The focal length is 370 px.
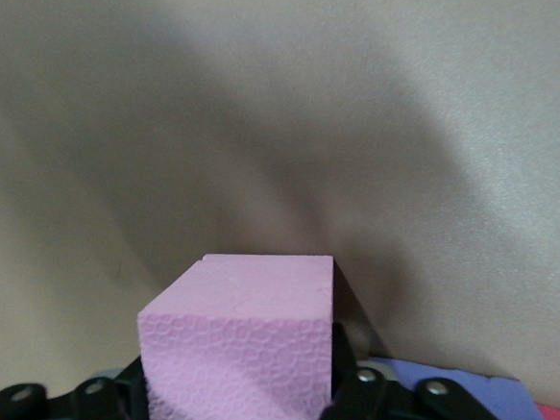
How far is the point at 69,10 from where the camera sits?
178 millimetres

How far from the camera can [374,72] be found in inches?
5.71

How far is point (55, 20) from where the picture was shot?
181 mm

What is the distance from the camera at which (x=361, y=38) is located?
14.4 centimetres

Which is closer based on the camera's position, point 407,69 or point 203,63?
point 407,69

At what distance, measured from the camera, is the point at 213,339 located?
111 mm

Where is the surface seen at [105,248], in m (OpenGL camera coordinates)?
(-0.091, -0.020, -0.193)

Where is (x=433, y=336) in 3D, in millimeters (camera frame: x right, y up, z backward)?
(64, -52, -154)

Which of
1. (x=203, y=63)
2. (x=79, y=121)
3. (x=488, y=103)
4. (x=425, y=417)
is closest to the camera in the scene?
(x=425, y=417)

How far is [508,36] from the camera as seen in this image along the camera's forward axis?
131 mm

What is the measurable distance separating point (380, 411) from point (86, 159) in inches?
6.83

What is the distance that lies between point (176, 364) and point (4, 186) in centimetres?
16.6

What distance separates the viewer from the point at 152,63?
170 millimetres

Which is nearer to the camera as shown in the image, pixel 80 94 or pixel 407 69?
pixel 407 69

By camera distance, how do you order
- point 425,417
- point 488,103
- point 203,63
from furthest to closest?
1. point 203,63
2. point 488,103
3. point 425,417

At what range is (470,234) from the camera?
145 millimetres

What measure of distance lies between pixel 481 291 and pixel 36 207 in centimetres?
22.4

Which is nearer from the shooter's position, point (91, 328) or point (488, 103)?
point (488, 103)

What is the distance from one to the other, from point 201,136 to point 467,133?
4.36 inches

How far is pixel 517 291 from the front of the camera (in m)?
0.143

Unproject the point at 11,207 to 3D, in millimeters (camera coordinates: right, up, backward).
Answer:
(-152, 2, -207)

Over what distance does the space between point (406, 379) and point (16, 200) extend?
0.219 m
